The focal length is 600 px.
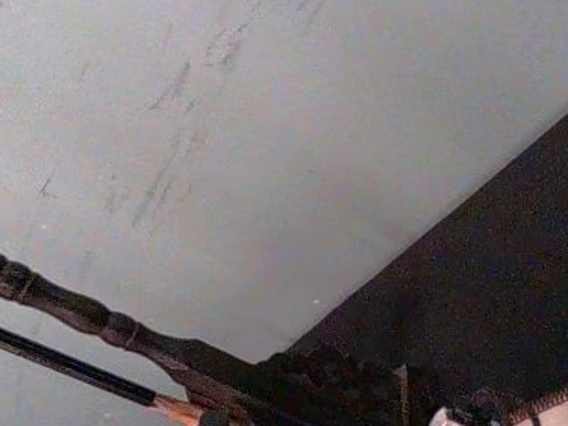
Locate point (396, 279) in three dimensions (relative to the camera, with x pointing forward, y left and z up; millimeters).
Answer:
(393, -75, -45)

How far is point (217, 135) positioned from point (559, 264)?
0.204 meters

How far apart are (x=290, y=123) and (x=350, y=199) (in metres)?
0.067

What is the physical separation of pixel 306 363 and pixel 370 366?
44 millimetres

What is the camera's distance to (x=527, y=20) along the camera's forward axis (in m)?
0.293

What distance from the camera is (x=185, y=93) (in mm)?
345

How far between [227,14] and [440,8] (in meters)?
0.107

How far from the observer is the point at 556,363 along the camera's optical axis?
0.802 ft

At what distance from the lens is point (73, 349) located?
21.15 inches

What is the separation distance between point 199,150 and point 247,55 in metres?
0.074

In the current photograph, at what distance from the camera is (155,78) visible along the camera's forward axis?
340 mm

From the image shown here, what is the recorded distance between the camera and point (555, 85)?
12.36 inches

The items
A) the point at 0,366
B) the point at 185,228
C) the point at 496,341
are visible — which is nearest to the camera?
the point at 496,341

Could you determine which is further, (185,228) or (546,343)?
(185,228)

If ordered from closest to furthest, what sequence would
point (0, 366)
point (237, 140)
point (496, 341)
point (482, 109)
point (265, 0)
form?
point (496, 341)
point (265, 0)
point (482, 109)
point (237, 140)
point (0, 366)

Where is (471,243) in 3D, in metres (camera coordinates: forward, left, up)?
(0.337, -0.108, -0.017)

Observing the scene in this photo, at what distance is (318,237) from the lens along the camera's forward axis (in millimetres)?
410

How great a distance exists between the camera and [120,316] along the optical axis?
0.225 metres

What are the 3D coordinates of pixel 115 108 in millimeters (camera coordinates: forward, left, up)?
(357, 97, 61)

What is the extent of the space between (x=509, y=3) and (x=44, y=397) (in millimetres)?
553

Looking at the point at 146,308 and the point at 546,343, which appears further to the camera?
the point at 146,308

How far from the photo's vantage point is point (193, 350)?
0.232 metres

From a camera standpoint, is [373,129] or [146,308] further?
[146,308]
